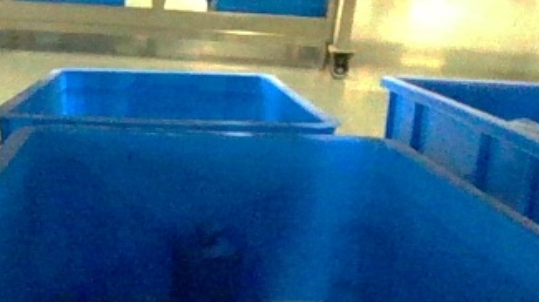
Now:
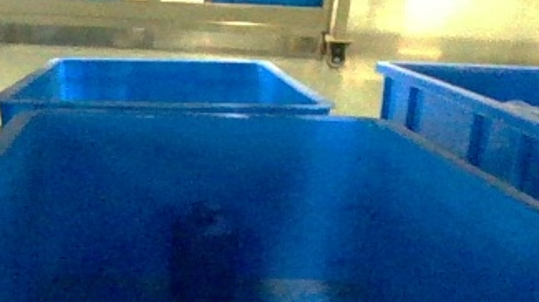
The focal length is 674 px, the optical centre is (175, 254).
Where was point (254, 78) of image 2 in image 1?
[258, 93]
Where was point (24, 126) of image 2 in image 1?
[22, 144]
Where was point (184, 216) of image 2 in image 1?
[186, 236]
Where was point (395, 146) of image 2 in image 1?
[402, 169]
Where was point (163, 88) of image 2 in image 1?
[165, 100]
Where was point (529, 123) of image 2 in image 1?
out of view
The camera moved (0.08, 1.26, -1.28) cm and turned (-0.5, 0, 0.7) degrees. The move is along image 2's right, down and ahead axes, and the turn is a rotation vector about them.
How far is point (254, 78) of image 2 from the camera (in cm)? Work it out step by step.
In image 1: (258, 93)
Lens distortion: small
With the camera's turn undone = (258, 93) rotated by (0.5, 0, -0.7) degrees = (256, 86)
Parallax in y = 86 - 78 = 8 px, too small to triangulate
Estimated depth ~ 98.9 cm
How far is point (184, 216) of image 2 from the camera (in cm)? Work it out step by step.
In image 1: (186, 236)
Lens distortion: small
With the camera's turn undone = (186, 236) rotated by (0.5, 0, -0.7) degrees = (186, 230)
Parallax in y = 230 - 216 = 14 px
Pixels from centre = 230 - 254 = -24 px
Depth = (focal length * move down - pixels from centre * move ahead) / parallax = (674 * 1.26 - (-24) * (-1.28)) / 14 = (849.24 - 30.72) / 14 = 818.52 / 14 = 58.5 cm
